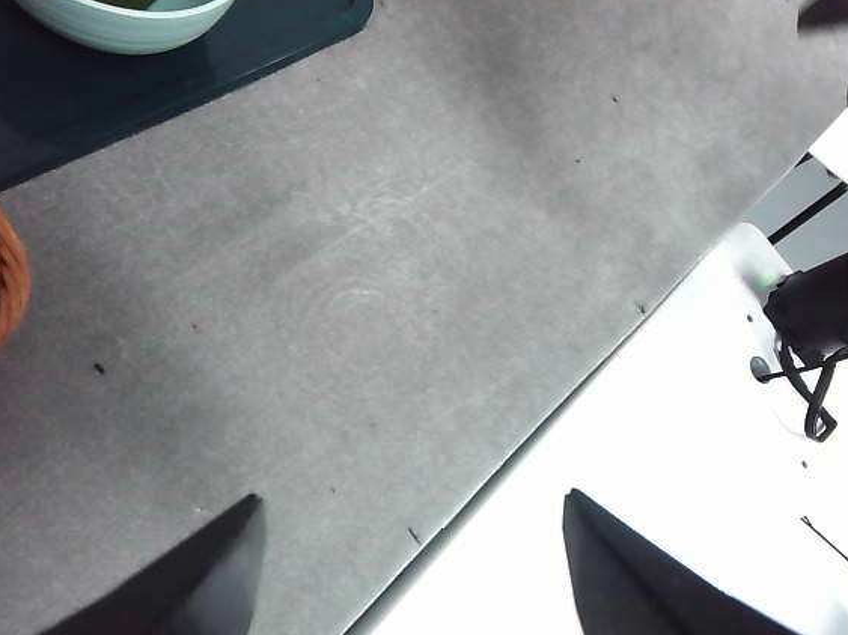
Which way along the left-right axis of the frame is the hand from the bowl at x=136, y=38?
Right
Which vertical image direction should the gripper follow to line up with the bowl at x=136, y=38?
Up
Does 500 mm of forward motion undershoot the bowl at x=136, y=38, in terms of where the gripper's fingertips end up? (Y/N)
N
